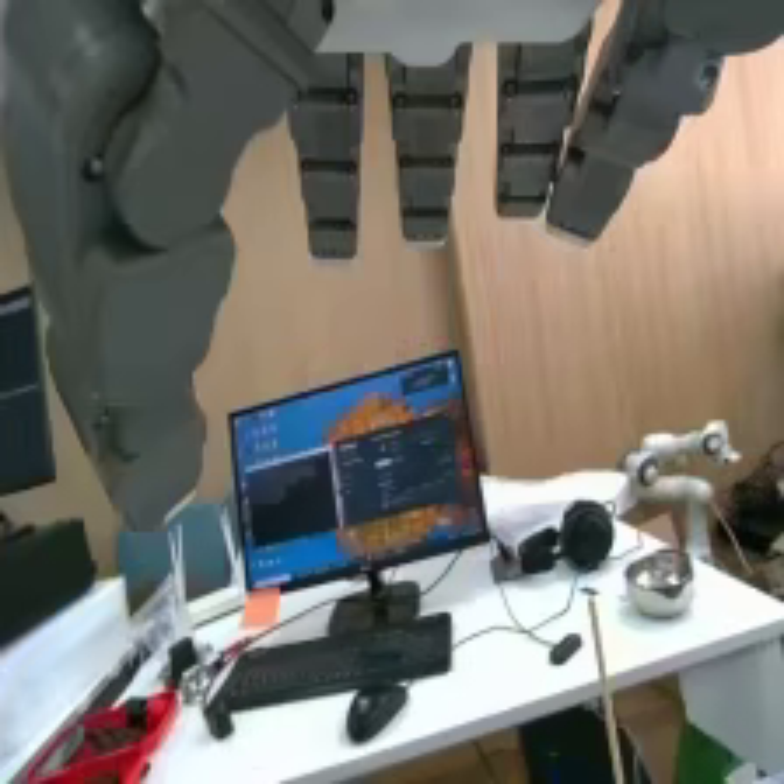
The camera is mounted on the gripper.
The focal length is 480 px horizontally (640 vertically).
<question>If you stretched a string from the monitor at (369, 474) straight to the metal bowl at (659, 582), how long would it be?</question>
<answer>About 22.5 inches.</answer>
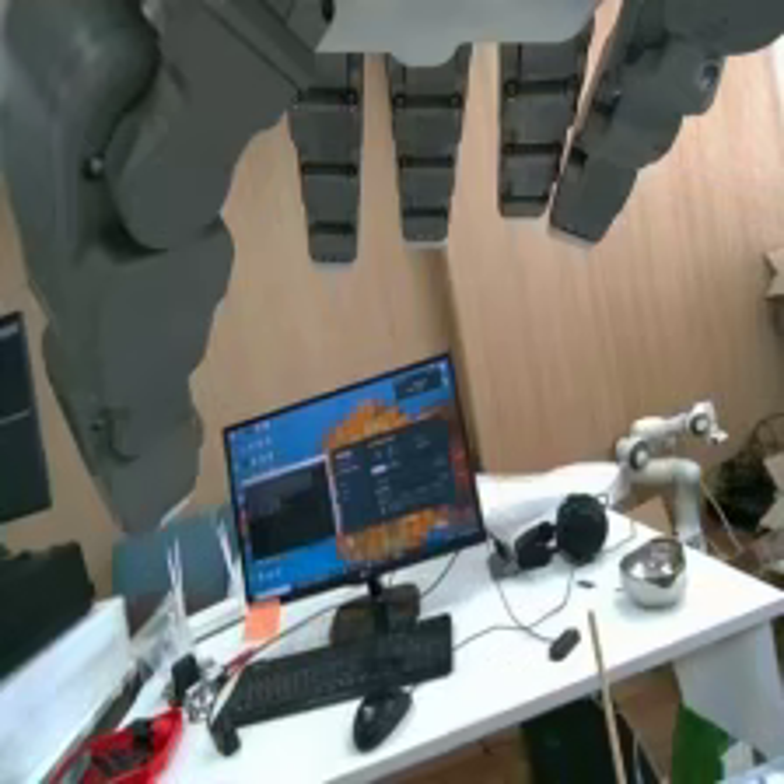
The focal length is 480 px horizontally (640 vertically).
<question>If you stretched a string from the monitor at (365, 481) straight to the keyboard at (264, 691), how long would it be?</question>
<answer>About 14.5 inches.</answer>
